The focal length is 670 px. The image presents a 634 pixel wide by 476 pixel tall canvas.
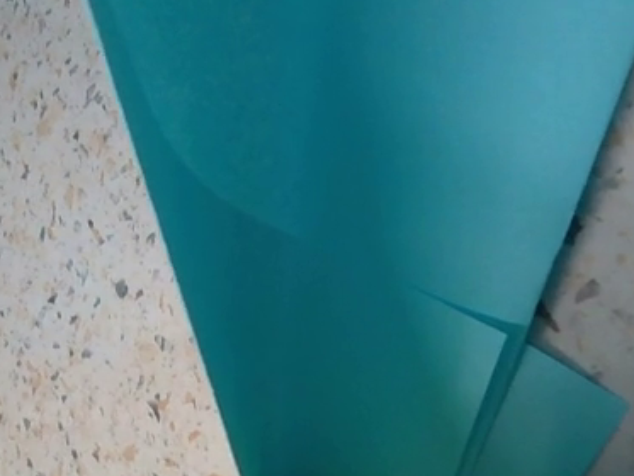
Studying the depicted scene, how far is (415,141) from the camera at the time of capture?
0.292 feet

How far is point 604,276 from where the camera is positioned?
0.078m

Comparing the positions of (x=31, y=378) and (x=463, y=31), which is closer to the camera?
(x=463, y=31)

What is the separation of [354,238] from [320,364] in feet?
0.059

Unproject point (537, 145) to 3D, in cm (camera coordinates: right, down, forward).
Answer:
(2.6, -1.1, 8.2)

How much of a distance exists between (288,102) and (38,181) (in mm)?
79

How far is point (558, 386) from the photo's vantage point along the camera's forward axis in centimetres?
7.8

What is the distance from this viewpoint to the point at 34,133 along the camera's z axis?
15.0cm

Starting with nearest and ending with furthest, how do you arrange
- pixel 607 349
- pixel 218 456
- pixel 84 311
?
pixel 607 349 → pixel 218 456 → pixel 84 311

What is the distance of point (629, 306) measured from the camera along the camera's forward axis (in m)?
0.076

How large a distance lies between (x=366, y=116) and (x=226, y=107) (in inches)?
0.77

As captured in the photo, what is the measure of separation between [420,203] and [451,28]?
23 mm

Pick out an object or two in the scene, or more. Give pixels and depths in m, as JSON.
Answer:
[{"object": "paper", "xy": [391, 165], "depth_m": 0.090}]

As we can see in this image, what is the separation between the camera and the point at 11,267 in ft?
0.489

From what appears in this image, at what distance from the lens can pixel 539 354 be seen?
0.080m

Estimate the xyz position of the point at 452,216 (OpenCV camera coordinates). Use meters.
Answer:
(0.017, -0.003, 0.086)

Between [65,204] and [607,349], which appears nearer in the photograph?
[607,349]

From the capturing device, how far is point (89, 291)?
0.430 ft
